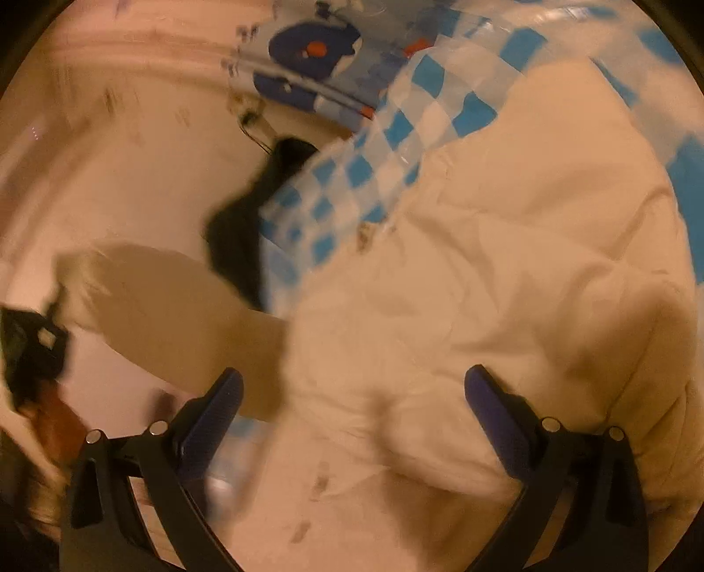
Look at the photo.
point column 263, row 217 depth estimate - 0.628m.
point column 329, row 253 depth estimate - 0.473m.
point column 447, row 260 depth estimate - 0.143m.
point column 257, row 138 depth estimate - 0.854m.
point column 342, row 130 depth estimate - 0.743m.
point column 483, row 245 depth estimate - 0.118m.
